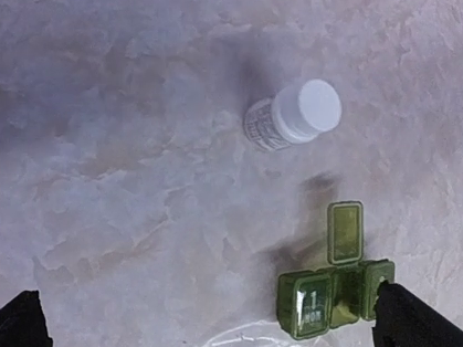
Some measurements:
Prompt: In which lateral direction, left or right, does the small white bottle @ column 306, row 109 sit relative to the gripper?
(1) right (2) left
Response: (1)

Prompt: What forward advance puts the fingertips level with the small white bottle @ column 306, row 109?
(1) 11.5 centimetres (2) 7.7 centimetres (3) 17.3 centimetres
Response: (1)

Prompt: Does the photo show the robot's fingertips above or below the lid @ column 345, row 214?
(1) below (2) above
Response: (1)

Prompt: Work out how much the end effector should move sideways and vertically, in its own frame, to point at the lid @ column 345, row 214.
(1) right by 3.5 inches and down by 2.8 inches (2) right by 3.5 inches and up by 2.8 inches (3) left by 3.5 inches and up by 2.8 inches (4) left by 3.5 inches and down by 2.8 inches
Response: (1)

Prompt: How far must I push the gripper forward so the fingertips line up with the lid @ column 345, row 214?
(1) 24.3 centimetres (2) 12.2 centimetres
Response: (2)

